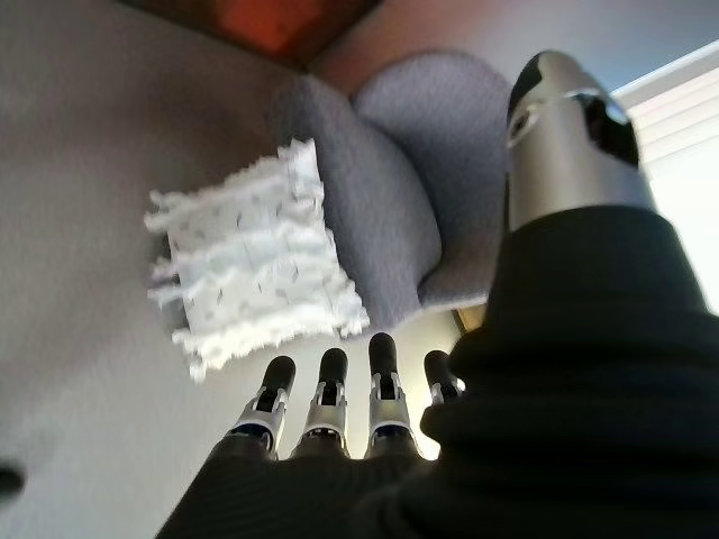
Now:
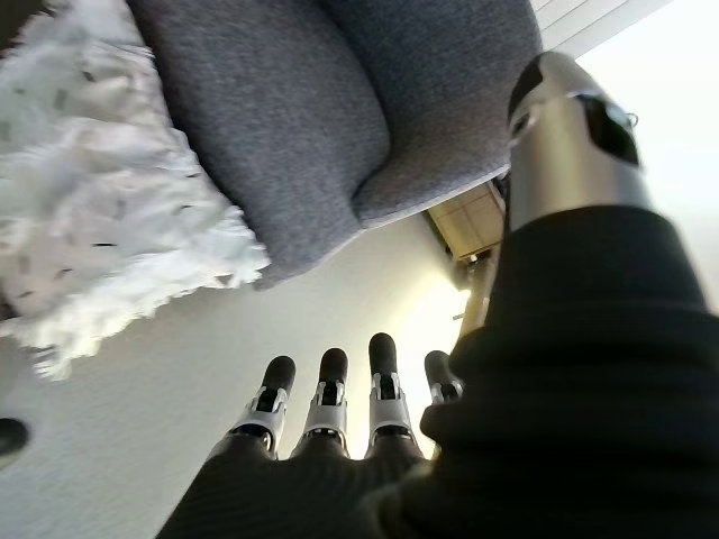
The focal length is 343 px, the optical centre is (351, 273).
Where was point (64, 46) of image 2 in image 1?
[285, 179]
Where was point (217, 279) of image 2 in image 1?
[332, 328]
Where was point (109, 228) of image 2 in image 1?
[286, 285]
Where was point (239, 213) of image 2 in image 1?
[355, 287]
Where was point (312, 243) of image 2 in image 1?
[394, 314]
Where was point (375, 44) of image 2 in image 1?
[440, 183]
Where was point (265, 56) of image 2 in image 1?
[380, 192]
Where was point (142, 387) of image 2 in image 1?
[241, 403]
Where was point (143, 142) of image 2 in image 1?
[314, 237]
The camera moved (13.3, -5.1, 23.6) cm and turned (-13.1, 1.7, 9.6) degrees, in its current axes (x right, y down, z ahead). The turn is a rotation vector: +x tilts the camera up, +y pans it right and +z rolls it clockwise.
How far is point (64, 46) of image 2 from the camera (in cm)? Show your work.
Same point in image 1: (285, 179)
Lens distortion: small
Without the rotation = (285, 179) rotated by (13.1, -1.7, -9.6) degrees = (244, 102)
Shift in x = 244 - 64 = 180 px
Pixels from centre = 244 - 351 = -107 px
Depth = (focal length * move right - pixels from centre * move ahead) / shift = (343 * 13.3 - (-107) * 23.6) / 180 = (4561.9 - (-2525.2)) / 180 = 7087.1 / 180 = 39.4 cm
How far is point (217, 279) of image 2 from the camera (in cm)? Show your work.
Same point in image 1: (332, 328)
Lens distortion: small
Without the rotation = (332, 328) rotated by (13.1, -1.7, -9.6) degrees = (325, 253)
Shift in x = 325 - 217 = 108 px
Pixels from centre = 325 - 351 = -26 px
Depth = (focal length * move right - pixels from centre * move ahead) / shift = (343 * 13.3 - (-26) * 23.6) / 108 = (4561.9 - (-613.6)) / 108 = 5175.5 / 108 = 47.9 cm
